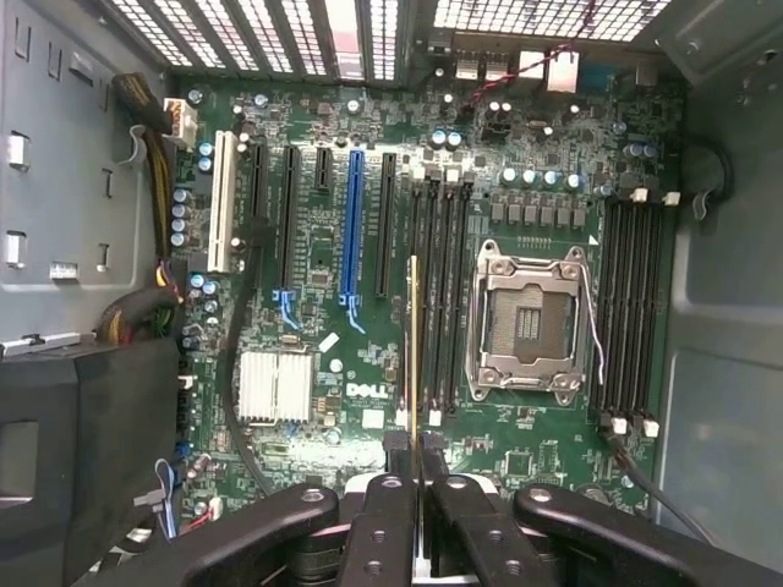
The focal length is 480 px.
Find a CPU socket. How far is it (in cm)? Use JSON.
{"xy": [529, 323], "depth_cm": 31.1}
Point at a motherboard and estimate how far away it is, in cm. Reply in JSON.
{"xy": [436, 201], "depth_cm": 30.7}
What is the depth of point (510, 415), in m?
0.315
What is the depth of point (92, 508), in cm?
21.1
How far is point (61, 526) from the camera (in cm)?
19.5
